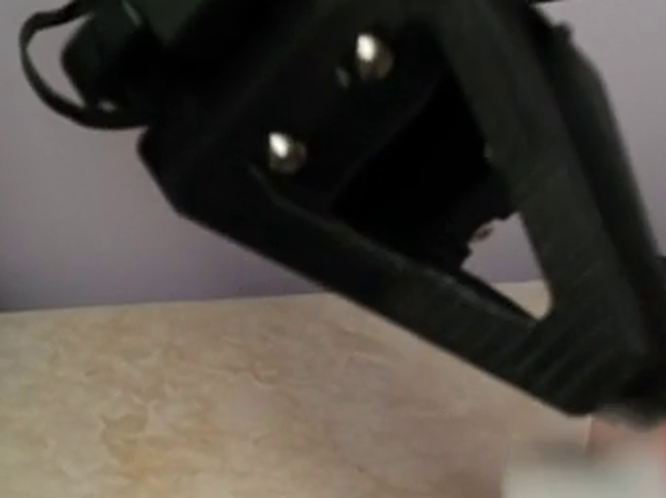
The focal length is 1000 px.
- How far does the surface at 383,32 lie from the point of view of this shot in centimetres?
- It's 15 cm away.
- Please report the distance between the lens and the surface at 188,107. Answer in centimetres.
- Its depth is about 17 cm.
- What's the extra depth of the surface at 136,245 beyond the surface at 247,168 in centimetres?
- Estimated 62 cm.
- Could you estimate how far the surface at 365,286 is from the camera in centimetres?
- The surface at 365,286 sits about 15 cm away.
